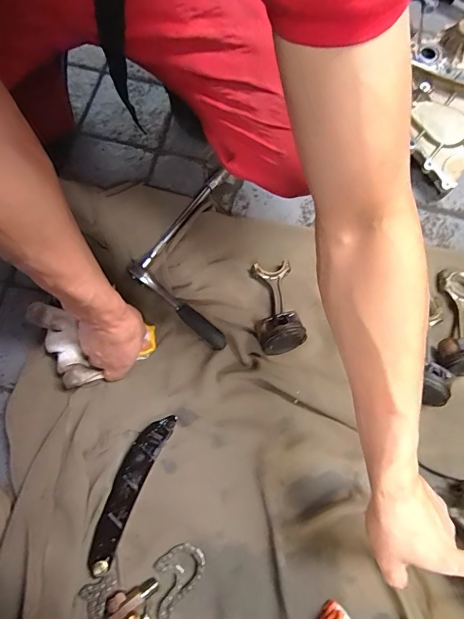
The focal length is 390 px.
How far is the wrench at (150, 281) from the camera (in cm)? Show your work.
Edge pixels: (218, 170), (218, 351)
Real span across the view ≈ 30.1 cm
Span in the image = 351 - 170 = 181 px
Depth = focal length · real span / span in the image = 390 · 30.1 / 181 = 64.9 cm
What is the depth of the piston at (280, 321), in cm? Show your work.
Edge pixels: (255, 263), (278, 355)
Real span across the view ≈ 14.9 cm
Span in the image = √((278 - 255)² + (355 - 263)²) = 95 px
Depth = focal length · real span / span in the image = 390 · 14.9 / 95 = 61.2 cm
